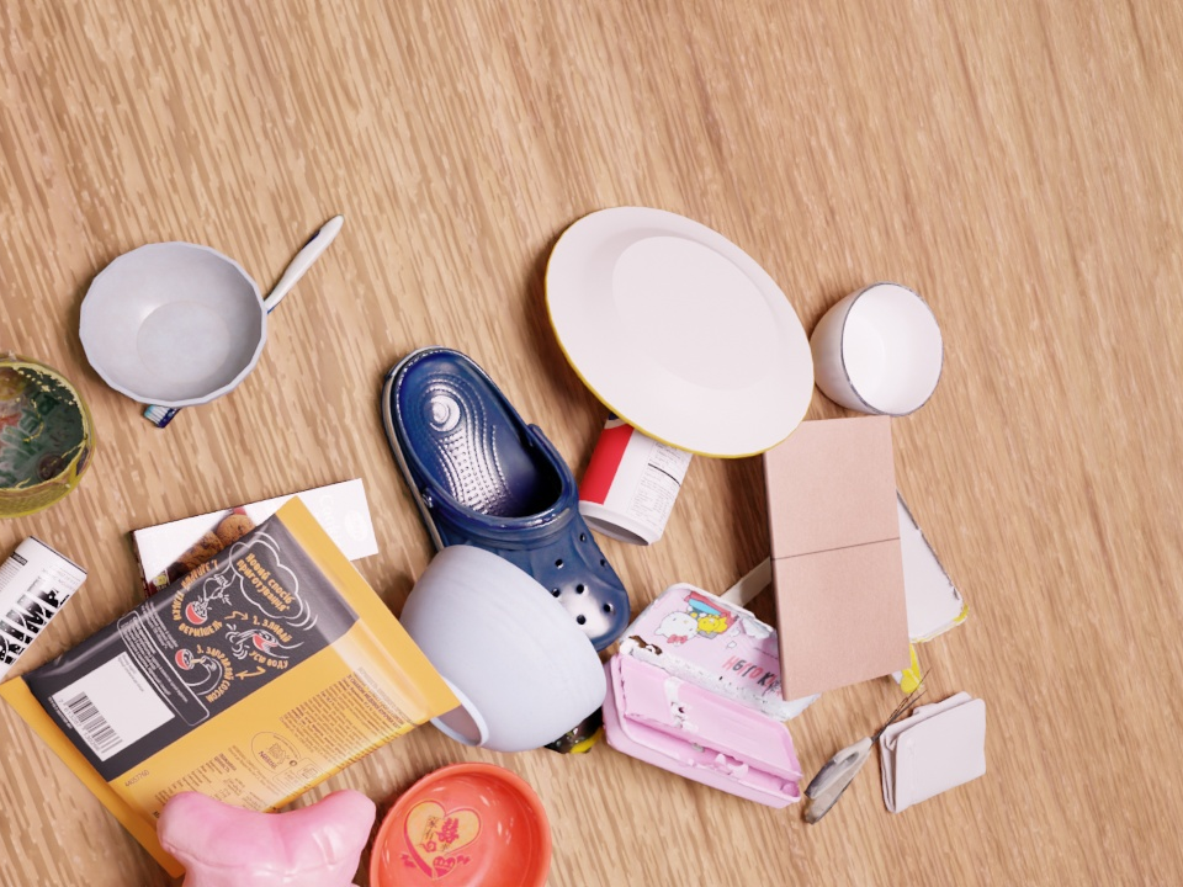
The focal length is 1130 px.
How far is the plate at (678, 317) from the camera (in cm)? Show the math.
Opposite edges: (551, 329), (804, 329)
Physical size ~ 19.0 cm
Size in pixels = 804 - 551 = 253 px
Distance from the camera = focal length * physical size / size in pixels = 1130 * 19.0 / 253 = 84.9 cm
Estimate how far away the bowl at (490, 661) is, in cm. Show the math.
Opposite edges: (495, 554), (495, 751)
Physical size ~ 12.7 cm
Size in pixels = 751 - 554 = 197 px
Distance from the camera = focal length * physical size / size in pixels = 1130 * 12.7 / 197 = 72.8 cm
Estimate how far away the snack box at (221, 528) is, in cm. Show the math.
Opposite edges: (140, 568), (370, 515)
Physical size ~ 15.2 cm
Size in pixels = sqrt((370 - 140)**2 + (568 - 515)**2) = 236 px
Distance from the camera = focal length * physical size / size in pixels = 1130 * 15.2 / 236 = 72.8 cm
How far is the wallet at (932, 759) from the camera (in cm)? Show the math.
Opposite edges: (880, 772), (986, 725)
Physical size ~ 10.4 cm
Size in pixels = sqrt((986 - 880)**2 + (772 - 725)**2) = 116 px
Distance from the camera = focal length * physical size / size in pixels = 1130 * 10.4 / 116 = 101.3 cm
